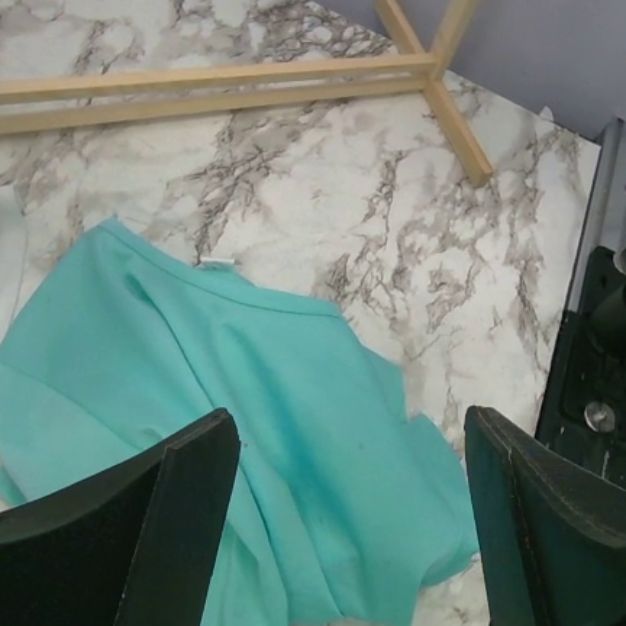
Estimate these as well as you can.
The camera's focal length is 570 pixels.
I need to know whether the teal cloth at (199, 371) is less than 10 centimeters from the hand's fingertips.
No.
